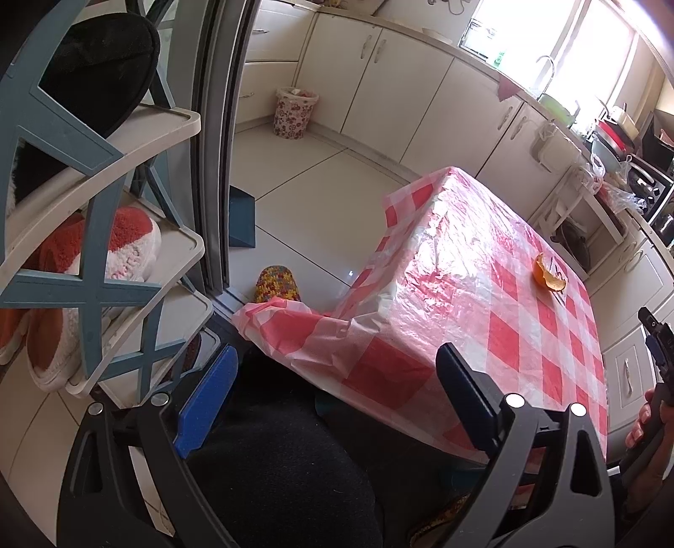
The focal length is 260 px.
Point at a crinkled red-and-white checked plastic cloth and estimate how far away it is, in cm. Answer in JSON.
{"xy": [447, 275], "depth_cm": 25.8}
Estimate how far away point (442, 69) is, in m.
0.834
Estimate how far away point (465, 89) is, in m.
0.844
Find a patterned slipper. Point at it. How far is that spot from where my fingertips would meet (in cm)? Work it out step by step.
Where the fingertips would meet: at (334, 342), depth ≈ 13.1 cm
Patterned slipper: at (274, 282), depth ≈ 59.0 cm
Ahead = object depth - fingertip depth = 59.0 - 13.1 = 45.9 cm
Right of the fingertips ≈ -13.9 cm
Down from the fingertips ≈ -1.6 cm
Distance = √(ahead² + right² + down²) = √(45.9² + (-13.9)² + (-1.6)²) = 48.0 cm
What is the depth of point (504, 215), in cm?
44.9
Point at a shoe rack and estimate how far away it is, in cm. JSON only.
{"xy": [179, 316], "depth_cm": 38.3}
